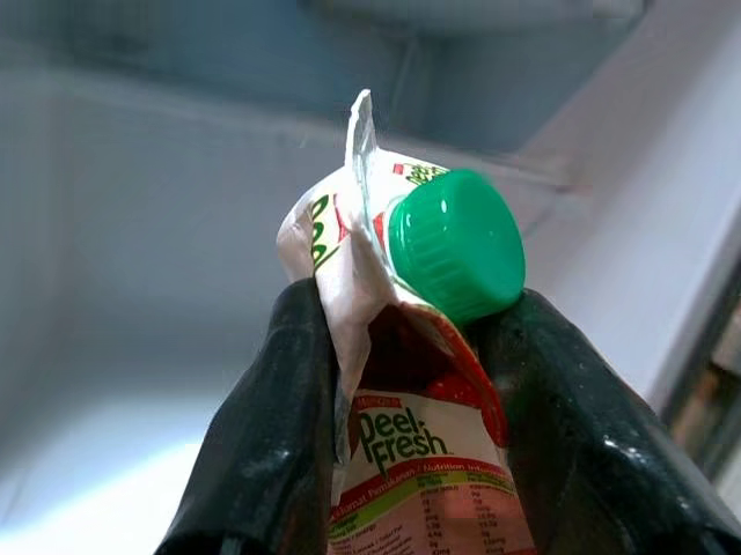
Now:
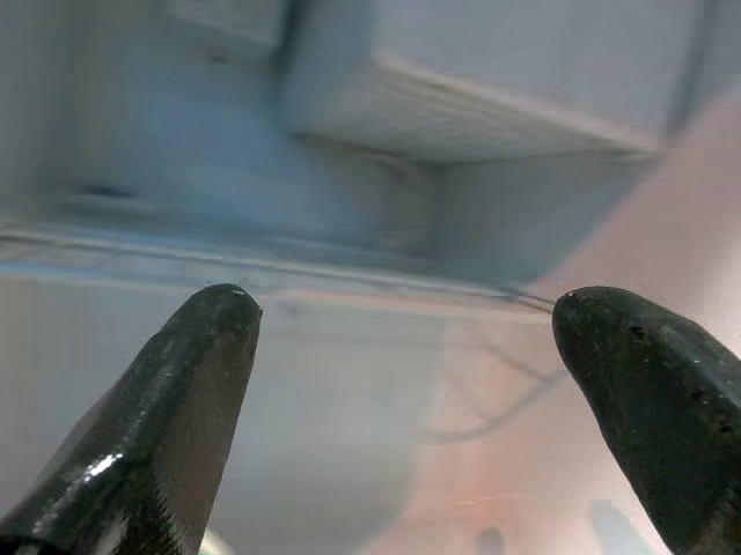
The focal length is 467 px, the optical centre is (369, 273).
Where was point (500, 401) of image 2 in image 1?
hidden
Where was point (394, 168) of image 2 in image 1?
[398, 38]
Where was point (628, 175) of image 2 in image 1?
[604, 42]
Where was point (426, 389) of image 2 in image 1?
hidden
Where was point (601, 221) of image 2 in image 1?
[577, 86]
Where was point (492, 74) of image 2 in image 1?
out of view
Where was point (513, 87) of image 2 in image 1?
out of view
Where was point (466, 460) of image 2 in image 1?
hidden
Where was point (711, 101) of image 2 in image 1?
out of view
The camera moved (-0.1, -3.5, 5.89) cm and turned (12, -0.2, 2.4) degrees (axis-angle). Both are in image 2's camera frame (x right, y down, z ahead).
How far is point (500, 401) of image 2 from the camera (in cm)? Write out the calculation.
Match in image 1: hidden, so can't triangulate
Estimated depth ≈ 35.6 cm
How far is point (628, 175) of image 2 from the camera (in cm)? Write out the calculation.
Match in image 1: (604, 42)
Lens distortion: small
Without the rotation = (604, 42) rotated by (-12, 0.2, -2.4) degrees = (581, 145)
Parallax in x = 581 − 628 = -47 px
Pixels from centre = 581 − 369 = 212 px
Depth = (focal length × move right − pixels from centre × move ahead) / parallax = (467 × (-0.1) − 212 × 5.89) / (-47) = (-46.7 − 1248.68) / (-47) = -1295.38 / (-47) = 27.6 cm
